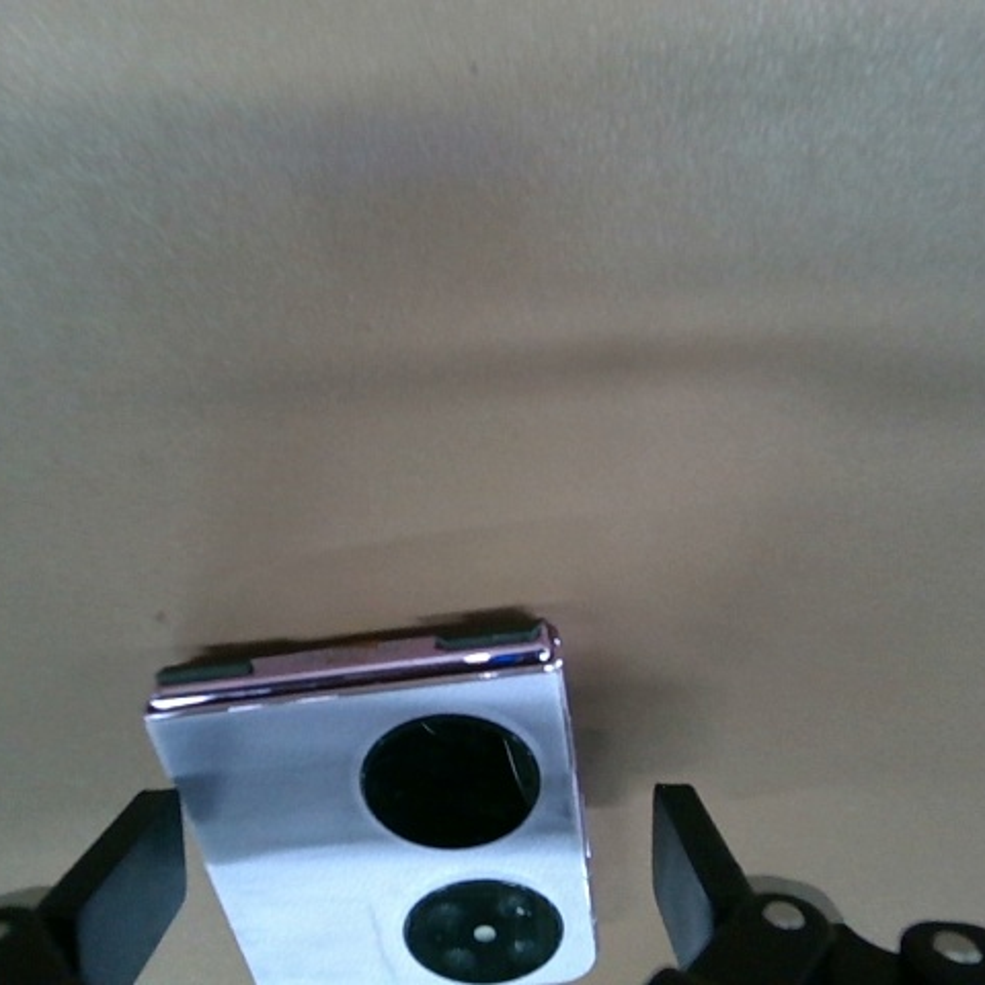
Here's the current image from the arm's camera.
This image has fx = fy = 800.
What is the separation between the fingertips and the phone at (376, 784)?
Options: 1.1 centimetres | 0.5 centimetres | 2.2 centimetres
2.2 centimetres
